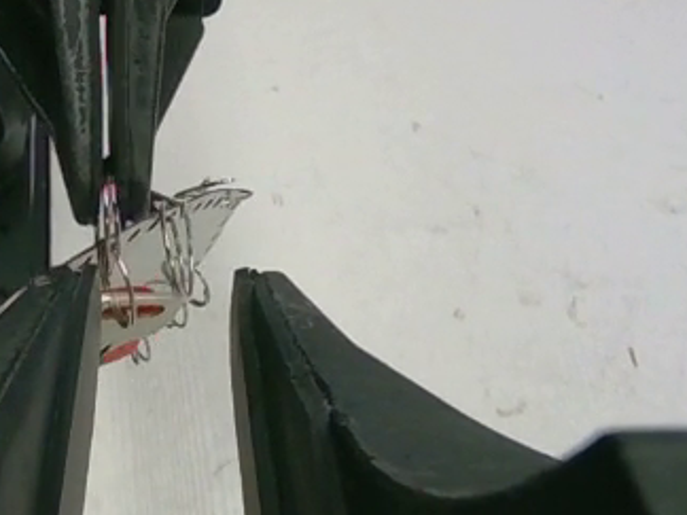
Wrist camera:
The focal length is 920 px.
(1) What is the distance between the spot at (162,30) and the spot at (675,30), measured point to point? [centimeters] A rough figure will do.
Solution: 67 centimeters
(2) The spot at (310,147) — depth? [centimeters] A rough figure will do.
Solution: 60 centimeters
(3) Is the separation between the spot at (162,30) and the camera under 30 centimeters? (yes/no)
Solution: yes
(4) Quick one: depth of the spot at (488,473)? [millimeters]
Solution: 74 millimeters
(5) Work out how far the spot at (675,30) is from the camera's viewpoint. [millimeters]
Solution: 763 millimeters
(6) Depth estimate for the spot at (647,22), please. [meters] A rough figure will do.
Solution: 0.76 meters
